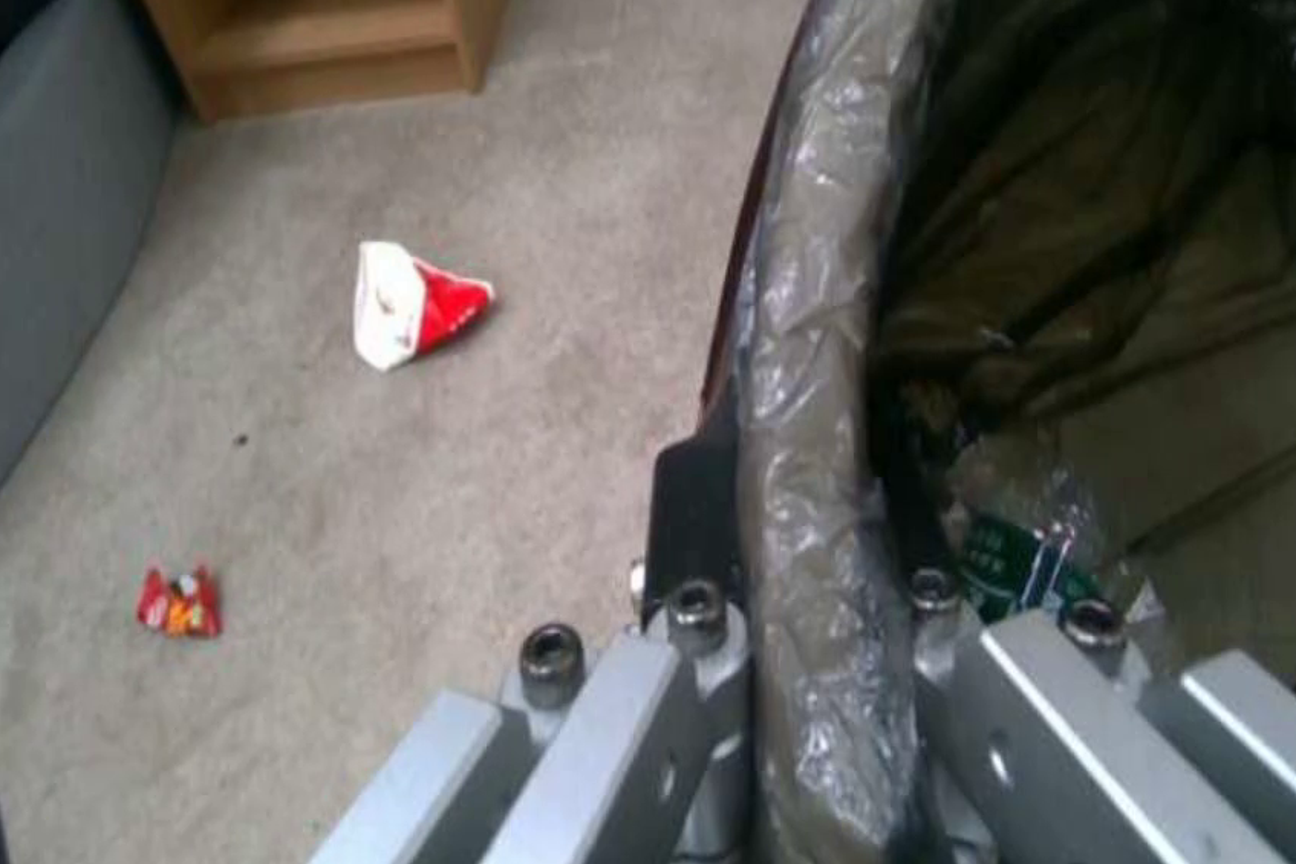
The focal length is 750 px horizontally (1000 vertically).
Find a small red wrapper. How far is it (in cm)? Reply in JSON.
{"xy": [179, 600], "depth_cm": 65.7}
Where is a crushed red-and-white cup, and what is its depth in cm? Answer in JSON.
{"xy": [416, 302], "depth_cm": 80.1}
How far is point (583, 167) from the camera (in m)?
0.971
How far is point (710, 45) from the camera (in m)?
1.114
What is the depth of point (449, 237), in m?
0.924
